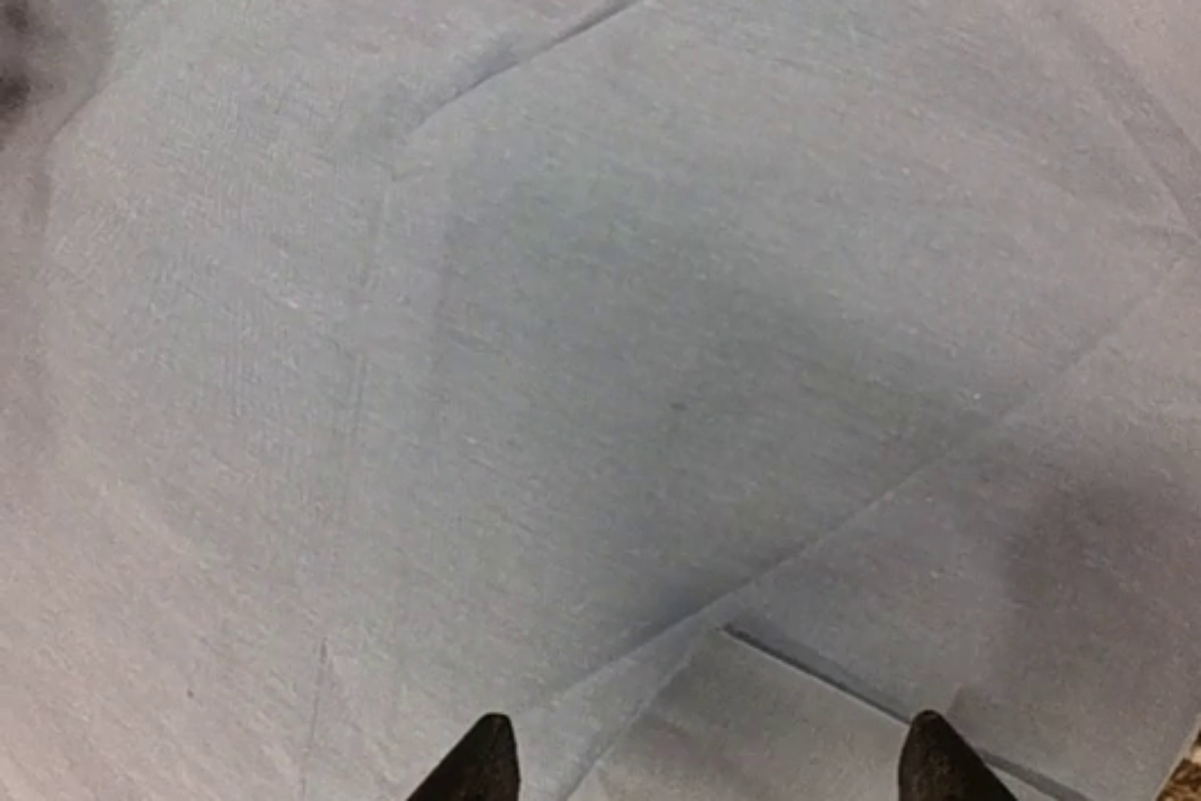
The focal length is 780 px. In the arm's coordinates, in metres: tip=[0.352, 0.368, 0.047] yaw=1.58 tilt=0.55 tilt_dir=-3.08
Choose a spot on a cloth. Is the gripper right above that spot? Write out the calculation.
Cloth: at (583, 240)
Going straight down, the gripper lands at: (716, 686)
Gap right in the image ≈ -0.022 m
Gap up in the image ≈ 0.075 m
Image right, in the arm's axes = (cos(yaw), sin(yaw)) = (cos(1.58), sin(1.58)) = (-0.009, 1.000)
Image up, in the arm's axes = (-sin(yaw), cos(yaw)) = (-1.000, -0.009)
Move = gap right × image right + gap up × image up = -0.022 × (-0.009, 1.000) + 0.075 × (-1.000, -0.009) = (-0.075, -0.023) m
Target = tip + move = (0.352, 0.368) + (-0.075, -0.023) = (0.277, 0.345) m
Distance to move = √((-0.075)² + (-0.023)²) = 0.078 m
Lined up (within 0.02 m)? 0.078 ≥ 0.02, so no
